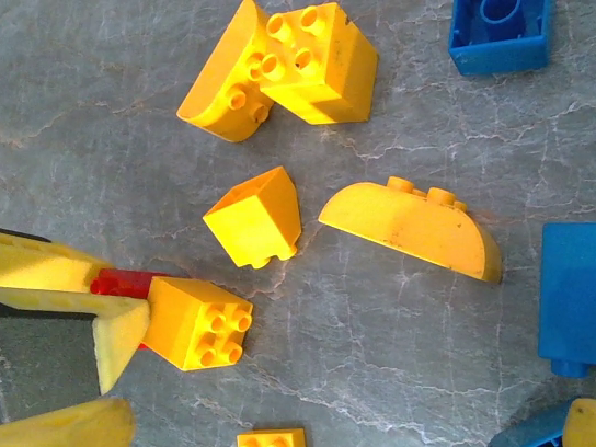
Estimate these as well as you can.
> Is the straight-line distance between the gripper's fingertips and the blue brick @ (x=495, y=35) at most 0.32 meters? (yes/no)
yes
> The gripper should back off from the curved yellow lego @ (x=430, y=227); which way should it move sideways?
left
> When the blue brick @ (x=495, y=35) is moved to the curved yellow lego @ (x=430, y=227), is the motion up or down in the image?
down
